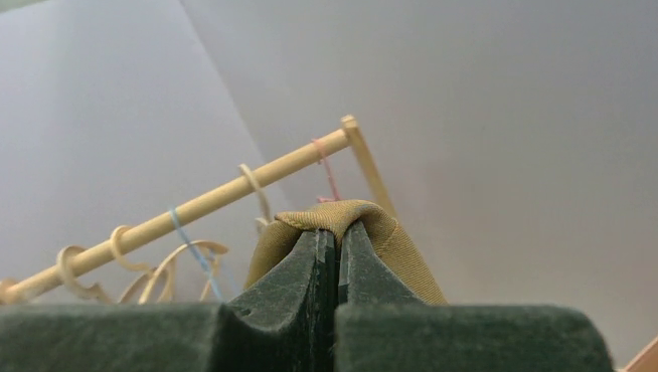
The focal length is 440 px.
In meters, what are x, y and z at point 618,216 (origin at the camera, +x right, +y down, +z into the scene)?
(0.414, 0.044, 0.596)

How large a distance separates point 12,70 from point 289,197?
0.621 metres

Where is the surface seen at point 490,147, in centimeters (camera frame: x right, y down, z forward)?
(25.3, -6.1, 66.5)

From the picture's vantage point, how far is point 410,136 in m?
0.752

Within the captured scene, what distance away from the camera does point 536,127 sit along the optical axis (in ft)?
1.972

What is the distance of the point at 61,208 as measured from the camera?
88.1cm

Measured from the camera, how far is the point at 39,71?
33.76 inches

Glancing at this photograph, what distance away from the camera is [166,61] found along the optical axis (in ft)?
3.190

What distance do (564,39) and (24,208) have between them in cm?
95.5

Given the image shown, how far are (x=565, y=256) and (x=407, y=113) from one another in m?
0.349

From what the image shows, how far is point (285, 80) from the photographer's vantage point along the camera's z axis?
87.9 cm

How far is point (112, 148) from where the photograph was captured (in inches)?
36.35

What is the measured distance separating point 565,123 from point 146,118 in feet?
2.665

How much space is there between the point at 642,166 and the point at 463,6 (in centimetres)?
31.8

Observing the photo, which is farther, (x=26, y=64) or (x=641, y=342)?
(x=26, y=64)

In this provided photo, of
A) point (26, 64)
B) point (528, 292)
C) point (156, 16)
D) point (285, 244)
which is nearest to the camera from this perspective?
point (285, 244)

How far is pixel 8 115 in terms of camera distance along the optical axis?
83.5 centimetres

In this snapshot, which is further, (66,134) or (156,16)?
(156,16)

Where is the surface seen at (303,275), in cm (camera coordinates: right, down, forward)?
(-0.5, 1.9, 9.3)

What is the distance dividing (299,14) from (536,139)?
0.453m

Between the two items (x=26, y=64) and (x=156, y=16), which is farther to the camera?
(x=156, y=16)

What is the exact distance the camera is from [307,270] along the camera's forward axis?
0.317ft

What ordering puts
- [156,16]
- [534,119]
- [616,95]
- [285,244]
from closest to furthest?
[285,244] → [616,95] → [534,119] → [156,16]
